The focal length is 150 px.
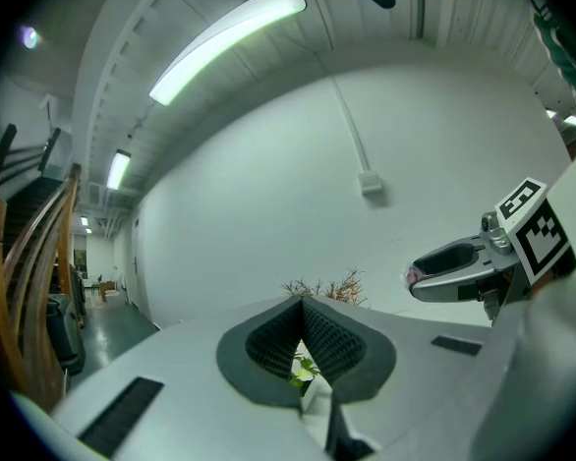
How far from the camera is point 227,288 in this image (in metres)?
0.94

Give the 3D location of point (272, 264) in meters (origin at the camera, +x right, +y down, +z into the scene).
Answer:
(-0.082, 0.184, 0.786)

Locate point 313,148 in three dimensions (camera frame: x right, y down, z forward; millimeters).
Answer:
(129, -434, 719)

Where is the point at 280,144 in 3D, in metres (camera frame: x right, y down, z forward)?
(-0.050, -0.511, 0.813)

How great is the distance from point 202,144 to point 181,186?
0.47 meters

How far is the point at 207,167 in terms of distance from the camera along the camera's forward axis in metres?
1.13

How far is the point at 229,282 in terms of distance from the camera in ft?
3.04

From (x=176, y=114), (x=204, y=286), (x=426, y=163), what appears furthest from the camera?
(x=176, y=114)

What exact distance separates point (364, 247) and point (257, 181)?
0.69 m

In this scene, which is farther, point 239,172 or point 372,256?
point 239,172

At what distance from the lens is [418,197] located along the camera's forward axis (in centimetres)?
49.0

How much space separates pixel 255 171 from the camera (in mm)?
884

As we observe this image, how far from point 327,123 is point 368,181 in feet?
1.40

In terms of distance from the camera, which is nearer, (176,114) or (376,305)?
(376,305)

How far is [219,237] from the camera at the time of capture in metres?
0.99

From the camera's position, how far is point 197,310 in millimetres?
1107

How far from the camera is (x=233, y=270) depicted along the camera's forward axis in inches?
36.02

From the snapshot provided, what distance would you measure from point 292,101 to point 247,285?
122.3 cm

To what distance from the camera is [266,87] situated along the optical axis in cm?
92.9

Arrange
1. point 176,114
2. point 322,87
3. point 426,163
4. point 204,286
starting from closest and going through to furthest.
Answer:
point 426,163
point 322,87
point 204,286
point 176,114

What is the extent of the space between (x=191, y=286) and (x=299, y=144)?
1377 millimetres

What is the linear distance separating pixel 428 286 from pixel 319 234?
1.849 feet
